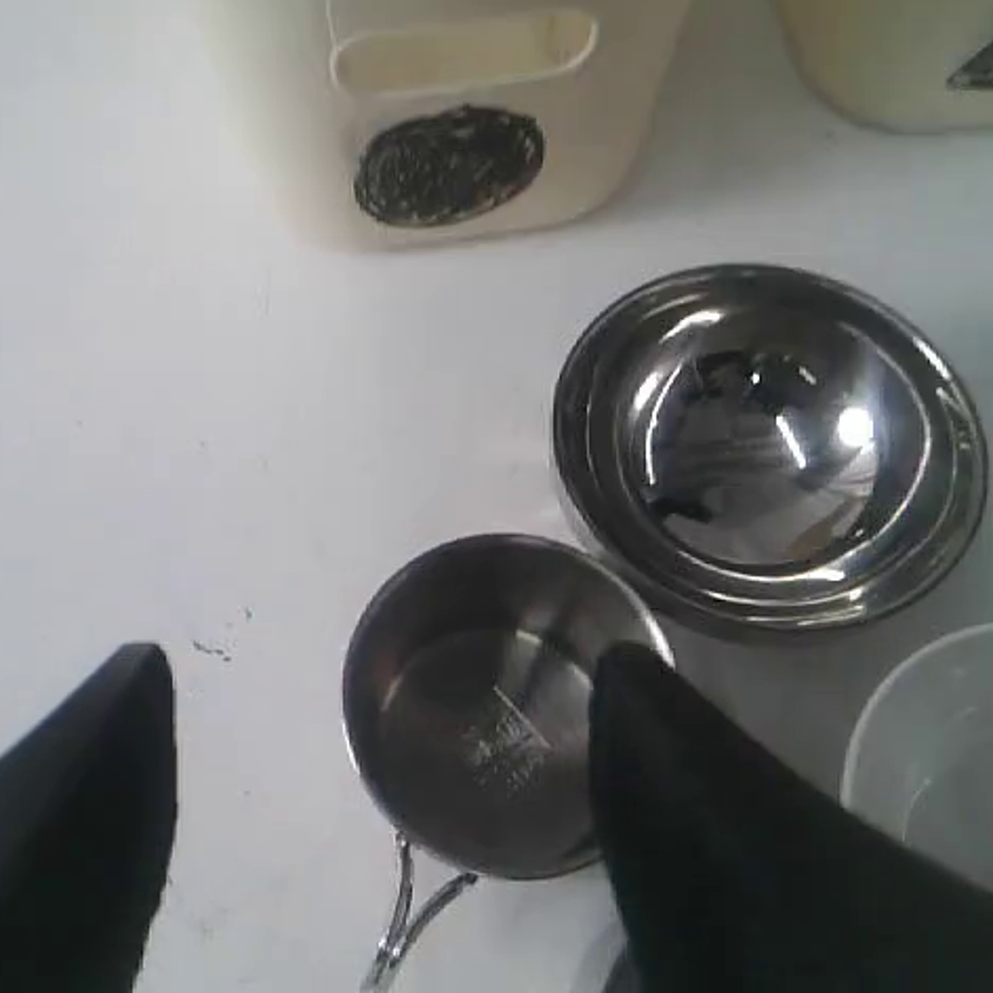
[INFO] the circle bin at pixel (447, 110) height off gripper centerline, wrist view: 5 cm up
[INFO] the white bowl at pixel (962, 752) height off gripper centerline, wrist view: 12 cm down
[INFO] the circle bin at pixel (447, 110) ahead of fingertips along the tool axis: 25 cm
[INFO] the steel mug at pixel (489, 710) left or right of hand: right
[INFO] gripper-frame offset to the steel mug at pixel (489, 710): 4 cm to the right, then 12 cm down, then 17 cm forward
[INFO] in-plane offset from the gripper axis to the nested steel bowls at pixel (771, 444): 12 cm to the right, then 4 cm down
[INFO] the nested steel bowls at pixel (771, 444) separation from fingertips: 24 cm
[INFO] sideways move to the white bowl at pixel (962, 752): 17 cm to the right
